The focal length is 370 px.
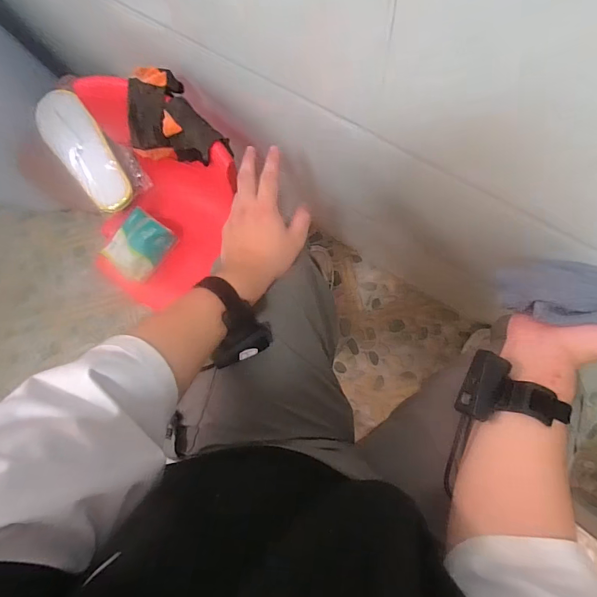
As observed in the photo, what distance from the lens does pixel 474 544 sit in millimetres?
345

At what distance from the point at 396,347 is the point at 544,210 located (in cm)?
62.1

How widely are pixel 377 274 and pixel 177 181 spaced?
1.797ft

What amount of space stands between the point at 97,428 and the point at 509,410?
14.94 inches

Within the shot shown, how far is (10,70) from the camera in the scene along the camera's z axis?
0.850 m

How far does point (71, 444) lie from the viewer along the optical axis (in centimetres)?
26.2

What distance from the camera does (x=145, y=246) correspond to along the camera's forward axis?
701mm

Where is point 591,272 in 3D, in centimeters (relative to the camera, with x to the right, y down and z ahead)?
(30.5, -2.7, 39.0)

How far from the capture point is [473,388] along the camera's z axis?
15.45 inches

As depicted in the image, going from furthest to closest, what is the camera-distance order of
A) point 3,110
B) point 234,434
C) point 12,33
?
point 3,110 > point 12,33 > point 234,434

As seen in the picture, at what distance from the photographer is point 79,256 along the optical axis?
106.4 centimetres

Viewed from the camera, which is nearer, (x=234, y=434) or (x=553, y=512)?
(x=553, y=512)

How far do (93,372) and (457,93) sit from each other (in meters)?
0.361

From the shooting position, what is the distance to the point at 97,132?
0.731 metres

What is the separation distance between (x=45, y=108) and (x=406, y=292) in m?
0.882

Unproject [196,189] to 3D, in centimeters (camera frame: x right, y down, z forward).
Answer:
(-20.6, -22.0, 75.6)

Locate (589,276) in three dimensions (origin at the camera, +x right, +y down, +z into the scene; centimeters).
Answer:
(30.2, -2.3, 38.9)

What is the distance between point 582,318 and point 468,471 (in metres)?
0.202

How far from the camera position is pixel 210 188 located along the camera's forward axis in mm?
757

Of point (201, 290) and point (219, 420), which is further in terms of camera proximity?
point (219, 420)

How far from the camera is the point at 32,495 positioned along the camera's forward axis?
0.211 m

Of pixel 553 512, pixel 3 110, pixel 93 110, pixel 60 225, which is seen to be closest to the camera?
pixel 553 512
